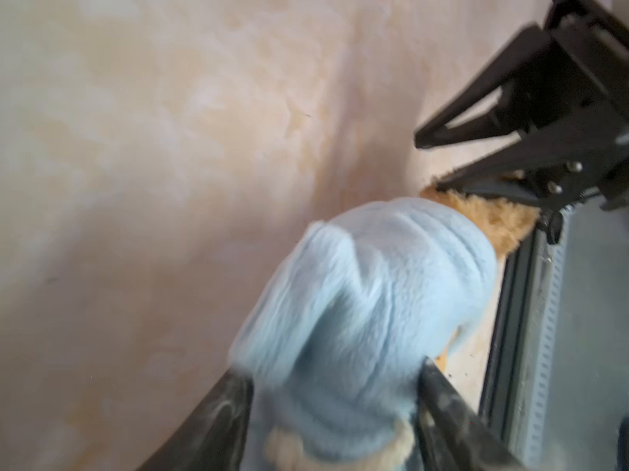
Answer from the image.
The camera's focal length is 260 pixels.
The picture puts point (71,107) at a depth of 13.1 centimeters.
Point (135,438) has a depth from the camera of 14.2 centimeters.
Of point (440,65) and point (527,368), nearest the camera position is point (440,65).
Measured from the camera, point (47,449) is 12.8 centimeters away.
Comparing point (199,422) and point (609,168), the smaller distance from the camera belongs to point (199,422).
